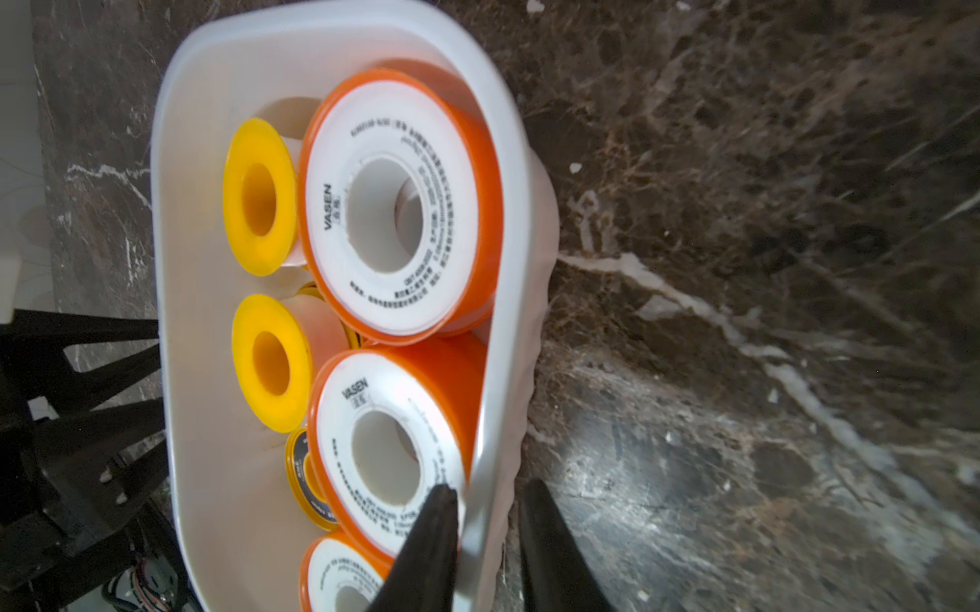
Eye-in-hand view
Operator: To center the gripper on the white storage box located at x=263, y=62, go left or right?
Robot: Left, that's it.
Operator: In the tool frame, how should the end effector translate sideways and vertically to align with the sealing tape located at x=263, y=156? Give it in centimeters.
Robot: The in-plane displacement from the gripper axis to the sealing tape located at x=263, y=156 amounts to 8.8 cm left and 7.6 cm up.
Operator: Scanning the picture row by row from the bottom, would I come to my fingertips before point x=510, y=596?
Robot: No.
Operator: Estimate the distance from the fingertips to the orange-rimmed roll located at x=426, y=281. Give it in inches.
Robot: The orange-rimmed roll located at x=426, y=281 is 2.3 in away.
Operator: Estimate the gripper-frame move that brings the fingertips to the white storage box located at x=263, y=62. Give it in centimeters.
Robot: It's 8.5 cm left, 10.6 cm up and 8.9 cm forward.
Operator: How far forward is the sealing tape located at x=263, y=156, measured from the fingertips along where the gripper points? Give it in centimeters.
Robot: 8.0 cm.
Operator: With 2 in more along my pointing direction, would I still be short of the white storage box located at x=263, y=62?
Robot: yes
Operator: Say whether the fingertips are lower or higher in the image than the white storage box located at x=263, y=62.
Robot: In the image, the fingertips appear lower than the white storage box located at x=263, y=62.
